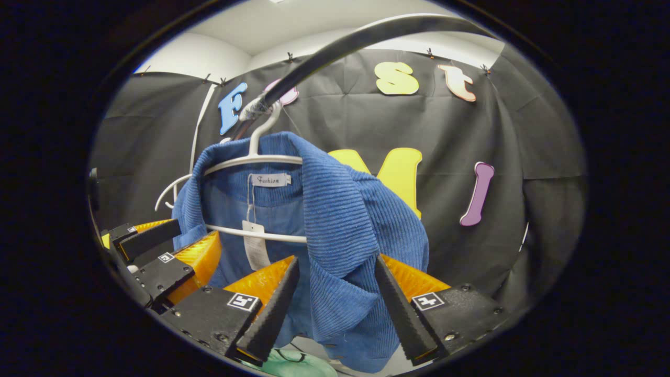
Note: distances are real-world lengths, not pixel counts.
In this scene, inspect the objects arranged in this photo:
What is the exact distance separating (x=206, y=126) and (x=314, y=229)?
1.150 meters

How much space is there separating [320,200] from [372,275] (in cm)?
9.2

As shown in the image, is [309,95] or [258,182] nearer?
[258,182]

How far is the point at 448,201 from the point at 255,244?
0.633 metres

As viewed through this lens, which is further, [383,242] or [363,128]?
[363,128]

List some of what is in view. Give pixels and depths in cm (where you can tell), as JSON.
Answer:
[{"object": "empty white hanger", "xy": [165, 190]}, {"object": "black rail", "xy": [340, 44]}, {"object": "mint green hamper", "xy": [298, 364]}, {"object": "blue corduroy jacket", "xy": [340, 220], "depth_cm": 13.4}]

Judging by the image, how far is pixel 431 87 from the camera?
0.550 meters

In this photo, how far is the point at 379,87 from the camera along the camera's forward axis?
59.9cm

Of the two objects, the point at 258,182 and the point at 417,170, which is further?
the point at 417,170

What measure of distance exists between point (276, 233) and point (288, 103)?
719 millimetres

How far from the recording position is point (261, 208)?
196 mm

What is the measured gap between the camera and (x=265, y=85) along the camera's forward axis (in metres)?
0.689

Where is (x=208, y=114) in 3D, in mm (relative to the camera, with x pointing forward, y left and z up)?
(765, 856, 590)

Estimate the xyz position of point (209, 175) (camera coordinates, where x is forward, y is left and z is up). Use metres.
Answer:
(0.183, 0.174, 0.026)

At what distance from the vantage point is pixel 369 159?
1.916ft

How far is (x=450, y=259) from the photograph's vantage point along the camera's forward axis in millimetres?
567

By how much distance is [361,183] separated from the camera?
0.155 meters

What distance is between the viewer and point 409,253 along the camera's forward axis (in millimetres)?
143
